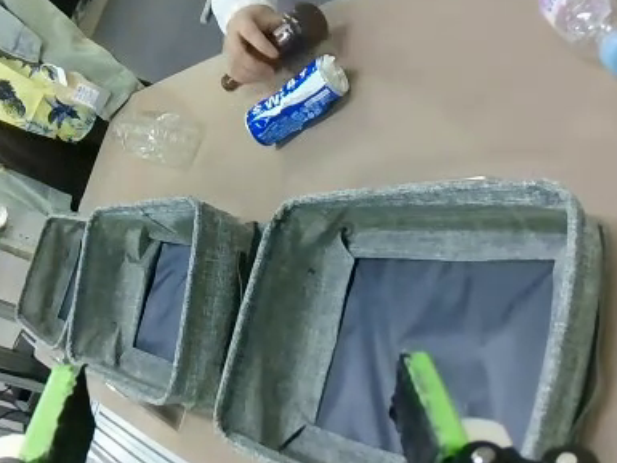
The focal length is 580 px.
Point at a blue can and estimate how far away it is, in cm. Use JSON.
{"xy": [279, 117], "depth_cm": 66.3}
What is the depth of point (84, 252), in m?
0.801
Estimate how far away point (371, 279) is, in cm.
50.0
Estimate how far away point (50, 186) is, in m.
1.381
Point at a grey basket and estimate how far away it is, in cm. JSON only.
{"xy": [467, 225], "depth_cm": 42.4}
